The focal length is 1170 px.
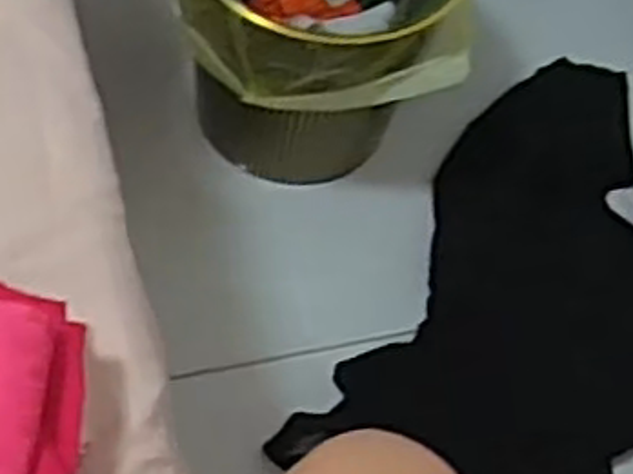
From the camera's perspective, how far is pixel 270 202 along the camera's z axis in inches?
47.88

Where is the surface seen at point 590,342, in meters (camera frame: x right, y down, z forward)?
(0.253, 0.099, 1.129)

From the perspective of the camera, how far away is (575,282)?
45.51 inches

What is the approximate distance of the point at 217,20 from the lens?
0.98 m

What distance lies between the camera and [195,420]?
1032 mm

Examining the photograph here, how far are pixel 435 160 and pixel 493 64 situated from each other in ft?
0.42

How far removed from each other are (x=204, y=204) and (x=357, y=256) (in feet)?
0.58

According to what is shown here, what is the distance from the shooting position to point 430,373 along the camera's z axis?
1059mm

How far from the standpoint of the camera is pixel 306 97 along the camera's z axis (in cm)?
103.3

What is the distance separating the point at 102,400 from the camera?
1.844 ft

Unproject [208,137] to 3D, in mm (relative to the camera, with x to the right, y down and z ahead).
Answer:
(-112, -104, 1204)

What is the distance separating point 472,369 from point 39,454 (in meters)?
0.63

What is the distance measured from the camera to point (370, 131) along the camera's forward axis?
118.0 centimetres

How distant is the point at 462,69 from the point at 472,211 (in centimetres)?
19.2

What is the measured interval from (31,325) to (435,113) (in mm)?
778

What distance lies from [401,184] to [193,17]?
30.0 centimetres

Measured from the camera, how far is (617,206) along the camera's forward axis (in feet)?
3.97

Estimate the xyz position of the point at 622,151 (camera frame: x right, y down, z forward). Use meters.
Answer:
(0.309, -0.087, 1.235)
